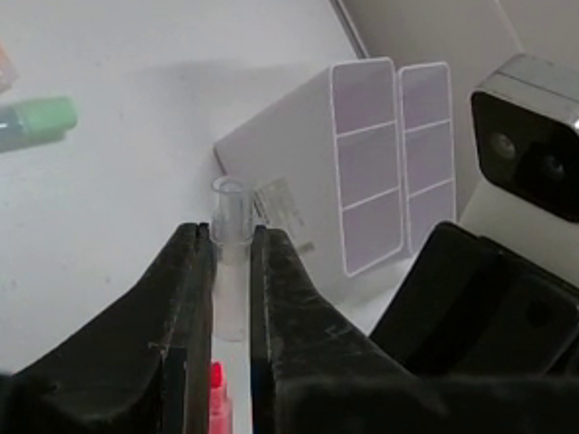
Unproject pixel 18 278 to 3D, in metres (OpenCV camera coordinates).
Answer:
(-0.163, 0.037, 0.460)

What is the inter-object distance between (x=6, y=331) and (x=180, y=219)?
0.167 meters

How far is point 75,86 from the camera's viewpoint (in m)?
0.544

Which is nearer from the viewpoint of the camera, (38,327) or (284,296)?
(284,296)

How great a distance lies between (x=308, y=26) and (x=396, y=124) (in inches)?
8.99

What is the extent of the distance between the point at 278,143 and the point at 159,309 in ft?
1.614

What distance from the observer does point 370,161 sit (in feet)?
2.014

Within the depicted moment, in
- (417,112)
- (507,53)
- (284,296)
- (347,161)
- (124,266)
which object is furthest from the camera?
(507,53)

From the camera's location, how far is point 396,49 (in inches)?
35.67

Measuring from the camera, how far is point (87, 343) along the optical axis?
8.9cm

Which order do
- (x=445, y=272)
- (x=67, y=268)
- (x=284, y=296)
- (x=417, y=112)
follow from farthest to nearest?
(x=417, y=112) > (x=67, y=268) > (x=445, y=272) > (x=284, y=296)

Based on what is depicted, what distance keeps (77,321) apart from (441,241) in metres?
0.302

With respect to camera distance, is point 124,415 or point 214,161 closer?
point 124,415

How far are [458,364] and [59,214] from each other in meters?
0.334

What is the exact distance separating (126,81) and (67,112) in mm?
83

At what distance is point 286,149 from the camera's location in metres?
0.582

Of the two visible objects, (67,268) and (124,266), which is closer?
(67,268)

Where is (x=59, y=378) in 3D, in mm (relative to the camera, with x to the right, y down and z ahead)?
(-23, 16, 76)

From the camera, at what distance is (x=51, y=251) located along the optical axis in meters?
0.484

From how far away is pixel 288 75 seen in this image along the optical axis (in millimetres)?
747

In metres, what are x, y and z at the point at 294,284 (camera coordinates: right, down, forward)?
(0.001, 0.009, 0.110)

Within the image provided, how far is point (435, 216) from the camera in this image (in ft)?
2.290

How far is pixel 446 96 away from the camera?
0.704 m
